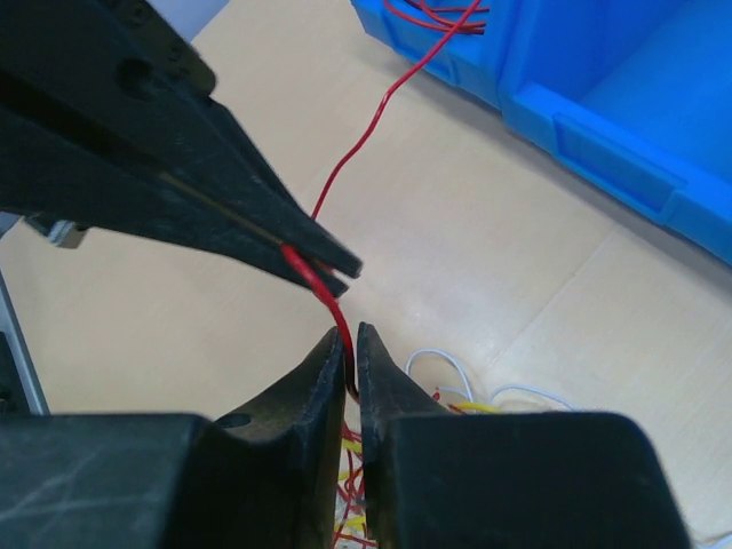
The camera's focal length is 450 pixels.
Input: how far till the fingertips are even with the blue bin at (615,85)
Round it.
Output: 0.19 metres
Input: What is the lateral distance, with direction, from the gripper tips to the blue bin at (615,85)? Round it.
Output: Right: 0.16 metres
